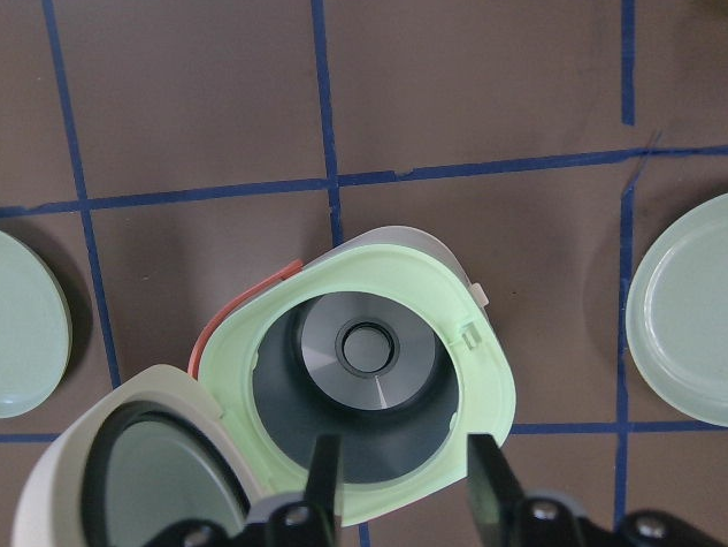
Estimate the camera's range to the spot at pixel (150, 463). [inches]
9.1 inches.
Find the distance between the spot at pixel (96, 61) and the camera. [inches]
18.6 inches.
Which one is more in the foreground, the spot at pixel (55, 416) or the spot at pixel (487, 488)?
The spot at pixel (487, 488).
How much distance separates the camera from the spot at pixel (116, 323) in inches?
20.8 inches.
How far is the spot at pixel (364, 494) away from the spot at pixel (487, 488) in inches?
8.5 inches.
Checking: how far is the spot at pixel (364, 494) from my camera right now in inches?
13.0 inches.
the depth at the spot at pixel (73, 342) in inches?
21.3 inches.
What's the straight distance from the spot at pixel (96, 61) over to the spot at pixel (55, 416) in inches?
14.3 inches.
